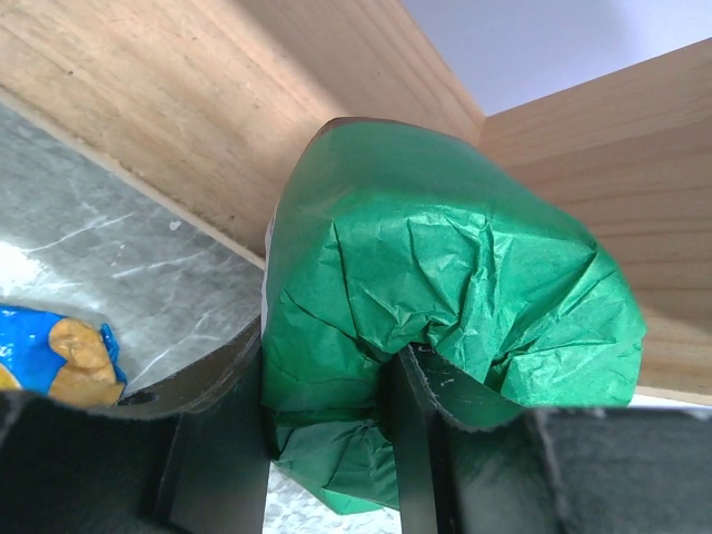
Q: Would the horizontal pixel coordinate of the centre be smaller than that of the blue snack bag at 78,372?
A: No.
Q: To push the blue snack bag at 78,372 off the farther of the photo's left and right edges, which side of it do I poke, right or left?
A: Left.
